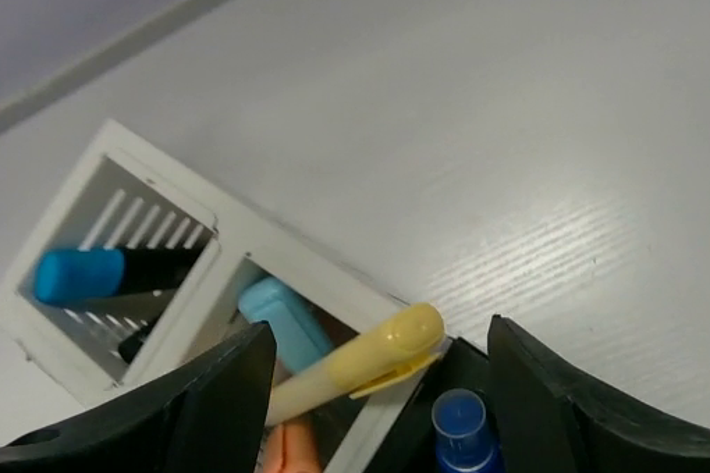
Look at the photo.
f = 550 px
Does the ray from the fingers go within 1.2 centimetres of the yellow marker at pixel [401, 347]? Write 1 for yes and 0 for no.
0

